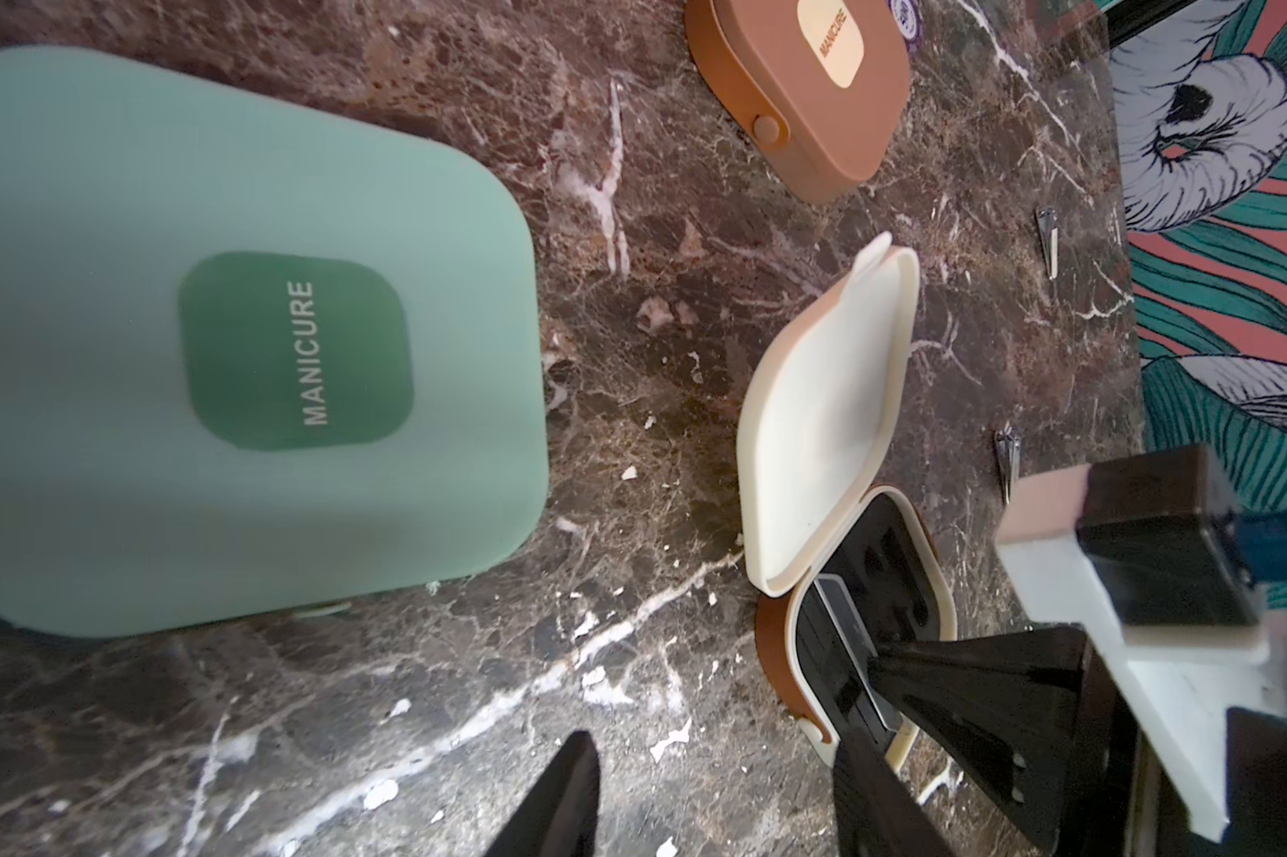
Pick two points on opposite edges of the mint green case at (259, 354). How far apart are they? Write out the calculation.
Physical size ≈ 10.4 cm
Endpoints: (259, 96), (259, 611)
Size in the image = 611 − 96 = 515 px
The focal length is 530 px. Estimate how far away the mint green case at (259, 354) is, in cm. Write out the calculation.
Distance = focal length × physical size ÷ size in the image = 530 × 10.4 ÷ 515 = 10.7 cm
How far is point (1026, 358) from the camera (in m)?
0.405
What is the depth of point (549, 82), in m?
0.185
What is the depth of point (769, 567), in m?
0.193
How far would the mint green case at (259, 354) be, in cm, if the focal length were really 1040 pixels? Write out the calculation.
Distance = focal length × physical size ÷ size in the image = 1040 × 10.4 ÷ 515 = 21.0 cm
